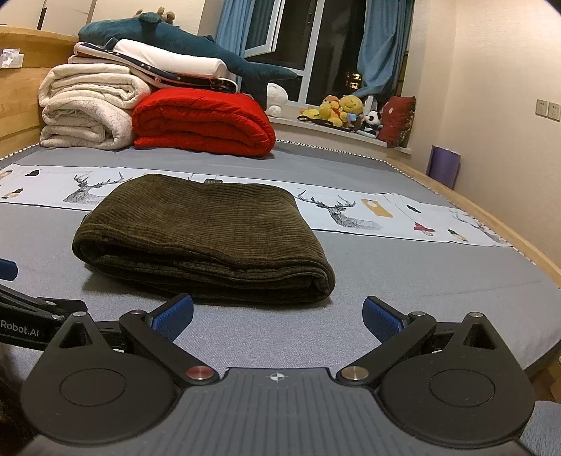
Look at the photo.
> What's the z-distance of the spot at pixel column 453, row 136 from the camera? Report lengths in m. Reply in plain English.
Its depth is about 1.36m.
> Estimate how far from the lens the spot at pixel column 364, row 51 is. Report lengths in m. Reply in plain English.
Approximately 1.72m.
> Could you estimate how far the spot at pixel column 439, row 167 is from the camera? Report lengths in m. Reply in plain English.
About 1.34m from the camera.
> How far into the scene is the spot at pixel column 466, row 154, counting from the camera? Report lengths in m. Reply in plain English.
Roughly 1.26m.
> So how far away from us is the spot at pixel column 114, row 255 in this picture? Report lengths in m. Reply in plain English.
Estimated at 0.24m.
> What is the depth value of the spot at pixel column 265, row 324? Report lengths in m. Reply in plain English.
0.26m, roughly.
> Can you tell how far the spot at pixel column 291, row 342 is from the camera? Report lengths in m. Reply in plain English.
The camera is 0.25m from the spot at pixel column 291, row 342.
